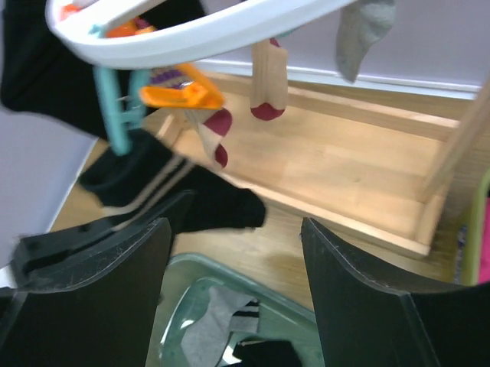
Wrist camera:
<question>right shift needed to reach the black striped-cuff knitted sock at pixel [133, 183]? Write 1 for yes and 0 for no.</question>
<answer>0</answer>
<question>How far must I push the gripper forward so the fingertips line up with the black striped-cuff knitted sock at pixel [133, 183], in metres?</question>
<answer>About 0.053 m</answer>
